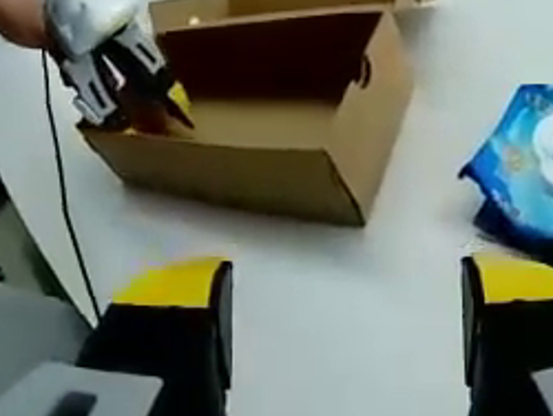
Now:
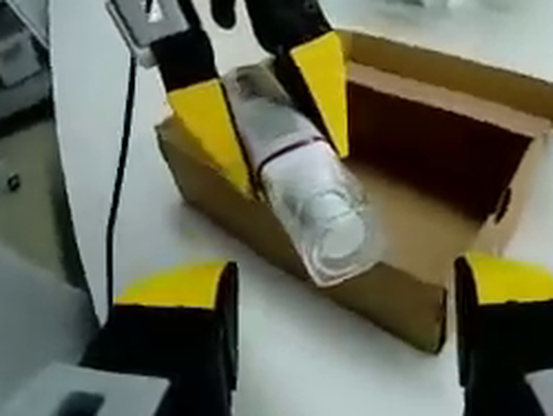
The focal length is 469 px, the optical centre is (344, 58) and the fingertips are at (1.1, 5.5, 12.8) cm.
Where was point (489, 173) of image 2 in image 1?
[352, 55]
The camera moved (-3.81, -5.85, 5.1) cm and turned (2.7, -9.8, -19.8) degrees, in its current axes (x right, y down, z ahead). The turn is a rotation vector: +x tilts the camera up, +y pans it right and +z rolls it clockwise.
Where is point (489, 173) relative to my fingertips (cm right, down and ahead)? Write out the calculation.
Same point in image 1: (352, 55)
Lens distortion: too large to triangulate
Depth ≈ 37.0 cm
Right of the camera ≈ 12.1 cm
Down from the camera ≈ 9.6 cm
From the fingertips = (right, down, depth) - fingertips = (12.1, 9.6, 37.0) - (1.1, 5.5, 12.8) = (11.0, 4.1, 24.2) cm
Would the fingertips close on that exact spot? no
